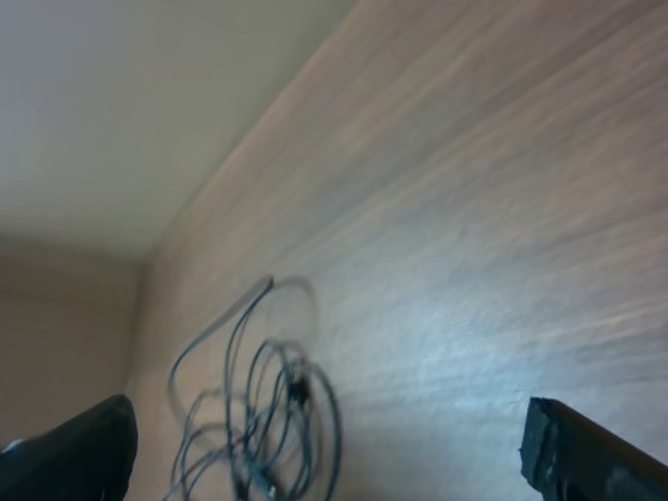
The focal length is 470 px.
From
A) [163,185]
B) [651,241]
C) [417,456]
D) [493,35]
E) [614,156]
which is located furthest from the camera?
[163,185]

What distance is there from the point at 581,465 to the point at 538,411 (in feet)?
0.05

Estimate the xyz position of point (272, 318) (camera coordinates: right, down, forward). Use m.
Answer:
(-0.063, 0.070, 0.486)

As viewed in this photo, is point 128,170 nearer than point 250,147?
No

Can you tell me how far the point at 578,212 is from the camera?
0.24m

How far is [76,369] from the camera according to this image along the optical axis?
3.029 feet

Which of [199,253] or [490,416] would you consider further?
[199,253]

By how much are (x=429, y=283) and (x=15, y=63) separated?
0.56 meters

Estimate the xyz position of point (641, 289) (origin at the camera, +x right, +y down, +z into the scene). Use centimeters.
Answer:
(13.5, 1.7, 20.5)

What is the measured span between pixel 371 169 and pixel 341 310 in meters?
0.12

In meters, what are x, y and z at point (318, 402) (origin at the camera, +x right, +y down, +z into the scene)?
(-0.012, 0.125, 0.387)

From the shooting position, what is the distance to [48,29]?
51.5 centimetres

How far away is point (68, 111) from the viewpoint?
629 mm

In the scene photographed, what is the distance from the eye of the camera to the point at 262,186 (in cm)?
58.2

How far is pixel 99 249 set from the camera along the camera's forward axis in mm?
984

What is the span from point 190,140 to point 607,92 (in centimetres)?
58.4

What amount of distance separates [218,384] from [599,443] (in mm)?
539

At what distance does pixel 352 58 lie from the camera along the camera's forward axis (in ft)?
1.52

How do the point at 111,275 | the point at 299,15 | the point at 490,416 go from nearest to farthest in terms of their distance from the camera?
1. the point at 490,416
2. the point at 299,15
3. the point at 111,275

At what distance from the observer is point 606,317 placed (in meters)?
0.21

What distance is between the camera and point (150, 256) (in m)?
0.99

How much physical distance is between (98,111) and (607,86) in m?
0.61

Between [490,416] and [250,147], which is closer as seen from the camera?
[490,416]
